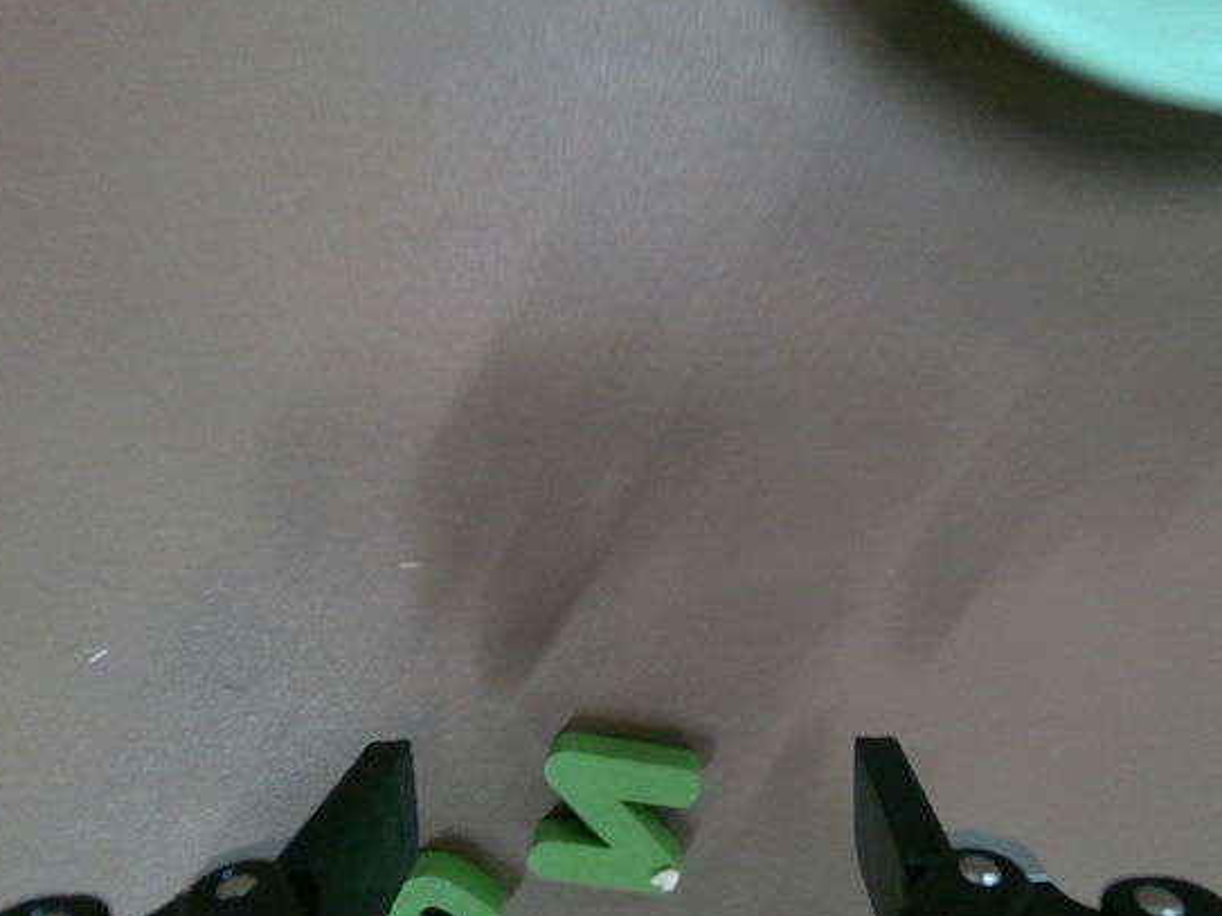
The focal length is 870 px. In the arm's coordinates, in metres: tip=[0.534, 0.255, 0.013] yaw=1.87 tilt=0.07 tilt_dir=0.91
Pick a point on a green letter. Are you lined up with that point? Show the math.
Green letter: at (620, 847)
Where the gripper would land: (635, 717)
Error right in the picture ≈ -0.004 m
Error up in the picture ≈ -0.026 m
Picture right, in the arm's axes = (cos(yaw), sin(yaw)) = (cos(1.87), sin(1.87)) = (-0.295, 0.956)
Picture up, in the arm's axes = (-sin(yaw), cos(yaw)) = (-0.956, -0.295)
Move = error right · picture right + error up · picture up = -0.004 · (-0.295, 0.956) + (-0.026) · (-0.956, -0.295) = (0.026, 0.004) m
Goal = tip + move = (0.534, 0.255) + (0.026, 0.004) = (0.560, 0.259) m
Length of the move = √(0.026² + 0.004²) = 0.026 m
Lined up (within 0.02 m)? 0.026 ≥ 0.02, so no
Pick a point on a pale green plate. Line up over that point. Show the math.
Pale green plate: at (1214, 5)
Where the gripper would land: (635, 717)
Error right in the picture ≈ 0.108 m
Error up in the picture ≈ 0.136 m
Picture right, in the arm's axes = (cos(yaw), sin(yaw)) = (cos(1.87), sin(1.87)) = (-0.295, 0.956)
Picture up, in the arm's axes = (-sin(yaw), cos(yaw)) = (-0.956, -0.295)
Move = error right · picture right + error up · picture up = 0.108 · (-0.295, 0.956) + 0.136 · (-0.956, -0.295) = (-0.162, 0.063) m
Goal = tip + move = (0.534, 0.255) + (-0.162, 0.063) = (0.372, 0.318) m
Length of the move = √((-0.162)² + 0.063²) = 0.174 m
Lined up already (within 0.02 m)? 0.174 ≥ 0.02, so no
